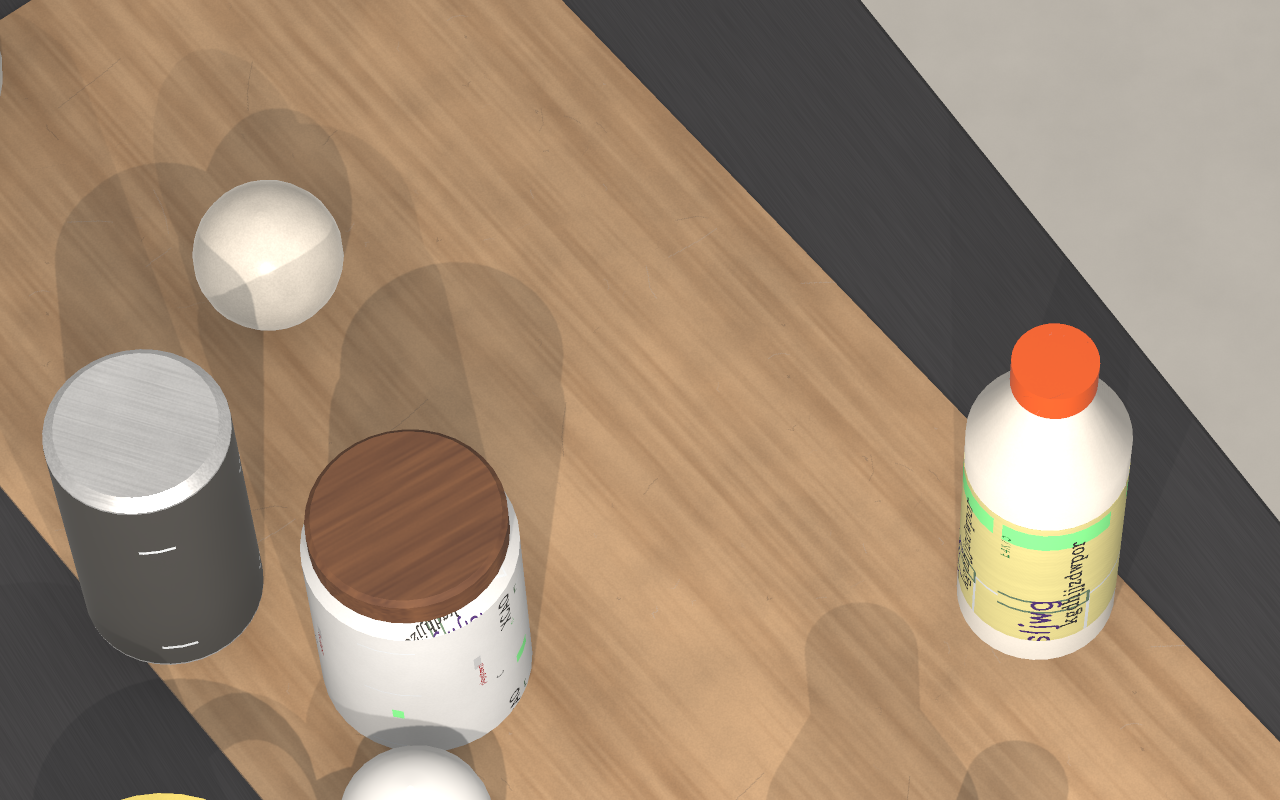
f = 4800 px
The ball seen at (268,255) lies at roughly 178 centimetres from the camera.
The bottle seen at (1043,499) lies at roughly 164 centimetres from the camera.
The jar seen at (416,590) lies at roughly 164 centimetres from the camera.
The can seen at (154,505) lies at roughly 165 centimetres from the camera.
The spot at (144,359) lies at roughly 168 centimetres from the camera.
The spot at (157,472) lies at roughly 165 centimetres from the camera.
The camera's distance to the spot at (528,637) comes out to 172 centimetres.
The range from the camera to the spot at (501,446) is 180 centimetres.
